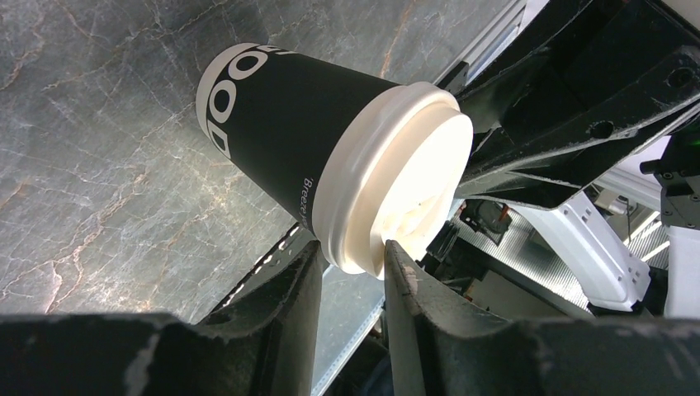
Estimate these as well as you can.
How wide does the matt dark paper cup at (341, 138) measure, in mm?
Measured across, the matt dark paper cup at (341, 138) comes to 69 millimetres.
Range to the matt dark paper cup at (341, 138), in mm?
The matt dark paper cup at (341, 138) appears at a camera distance of 128 millimetres.
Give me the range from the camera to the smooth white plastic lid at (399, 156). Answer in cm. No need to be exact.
The camera sees the smooth white plastic lid at (399, 156) at a depth of 12 centimetres.
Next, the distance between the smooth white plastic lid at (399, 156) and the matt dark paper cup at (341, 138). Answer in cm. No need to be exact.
A straight line from the smooth white plastic lid at (399, 156) to the matt dark paper cup at (341, 138) would be 2 centimetres long.
